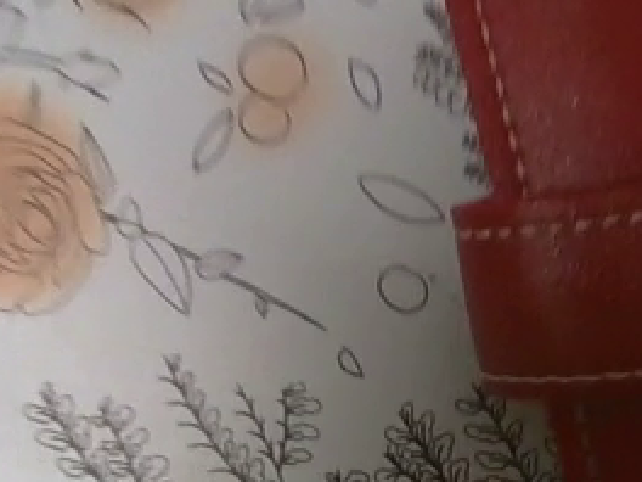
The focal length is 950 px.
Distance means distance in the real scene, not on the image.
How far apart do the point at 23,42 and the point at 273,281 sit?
0.154 feet

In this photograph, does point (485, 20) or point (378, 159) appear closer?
point (485, 20)

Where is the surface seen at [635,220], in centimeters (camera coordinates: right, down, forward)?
(3.0, -0.2, 9.2)

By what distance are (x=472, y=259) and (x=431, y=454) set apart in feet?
0.11

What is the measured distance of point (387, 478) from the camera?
123 mm

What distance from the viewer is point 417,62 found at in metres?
0.12

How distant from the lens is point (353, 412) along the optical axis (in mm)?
123

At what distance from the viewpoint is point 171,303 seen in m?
0.13

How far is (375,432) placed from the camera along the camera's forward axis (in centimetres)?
12.3

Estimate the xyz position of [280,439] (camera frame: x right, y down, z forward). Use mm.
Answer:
(-5, 26, 125)

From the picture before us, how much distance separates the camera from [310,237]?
122mm

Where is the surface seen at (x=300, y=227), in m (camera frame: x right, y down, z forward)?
(-0.003, -0.002, 0.122)

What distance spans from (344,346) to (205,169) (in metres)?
0.03

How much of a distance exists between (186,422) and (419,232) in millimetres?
40

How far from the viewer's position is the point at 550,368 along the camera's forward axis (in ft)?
0.32

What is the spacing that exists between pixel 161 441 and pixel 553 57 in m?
0.07

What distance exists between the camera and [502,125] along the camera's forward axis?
3.79 inches

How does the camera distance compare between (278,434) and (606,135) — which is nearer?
(606,135)

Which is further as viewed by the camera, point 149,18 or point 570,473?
point 149,18

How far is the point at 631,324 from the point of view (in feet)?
0.30
